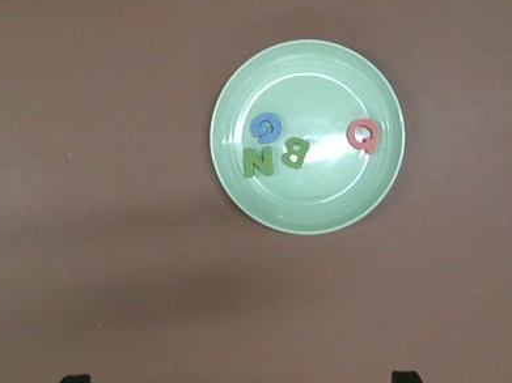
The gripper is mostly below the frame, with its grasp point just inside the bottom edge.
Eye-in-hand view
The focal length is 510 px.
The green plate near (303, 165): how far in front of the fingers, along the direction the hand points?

37.4 cm along the approach axis.

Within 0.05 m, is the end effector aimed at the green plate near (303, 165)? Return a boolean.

False

